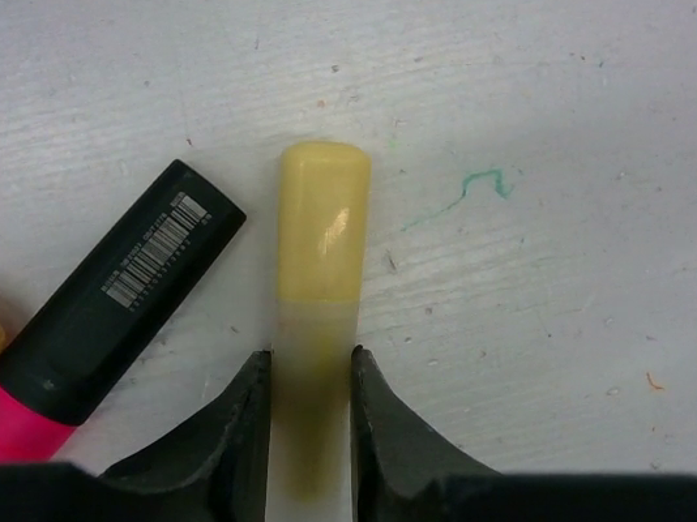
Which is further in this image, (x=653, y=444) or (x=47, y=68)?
(x=653, y=444)

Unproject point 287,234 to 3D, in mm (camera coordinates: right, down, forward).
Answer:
(-16, -7, 131)

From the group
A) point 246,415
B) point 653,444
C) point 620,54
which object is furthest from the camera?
point 653,444

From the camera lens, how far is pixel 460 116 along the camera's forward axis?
0.148 meters

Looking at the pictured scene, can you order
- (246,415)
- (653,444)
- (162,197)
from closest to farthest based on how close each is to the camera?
(246,415) → (162,197) → (653,444)

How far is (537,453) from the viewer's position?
0.169 m

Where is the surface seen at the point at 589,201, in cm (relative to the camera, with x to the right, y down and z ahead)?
(7.5, -1.8, 15.8)

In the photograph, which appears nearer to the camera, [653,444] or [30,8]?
[30,8]

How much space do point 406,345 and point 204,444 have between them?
0.084 meters

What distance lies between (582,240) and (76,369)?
150 millimetres

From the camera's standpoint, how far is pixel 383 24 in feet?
0.464

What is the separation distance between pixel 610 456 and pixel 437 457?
0.425ft

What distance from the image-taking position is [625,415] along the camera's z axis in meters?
0.173

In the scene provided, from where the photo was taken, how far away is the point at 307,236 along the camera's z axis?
130mm

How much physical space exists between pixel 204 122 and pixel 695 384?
18.3 centimetres

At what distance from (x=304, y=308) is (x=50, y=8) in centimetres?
9.9

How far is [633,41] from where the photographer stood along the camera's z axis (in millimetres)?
153

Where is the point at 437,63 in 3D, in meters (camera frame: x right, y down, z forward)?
(0.025, -0.056, 0.145)

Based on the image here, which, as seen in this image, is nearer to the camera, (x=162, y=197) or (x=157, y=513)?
(x=157, y=513)

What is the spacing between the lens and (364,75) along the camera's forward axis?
14.3 cm

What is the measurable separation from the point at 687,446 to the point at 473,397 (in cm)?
8.6

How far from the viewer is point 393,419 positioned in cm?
9.5

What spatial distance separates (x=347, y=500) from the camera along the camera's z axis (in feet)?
0.528
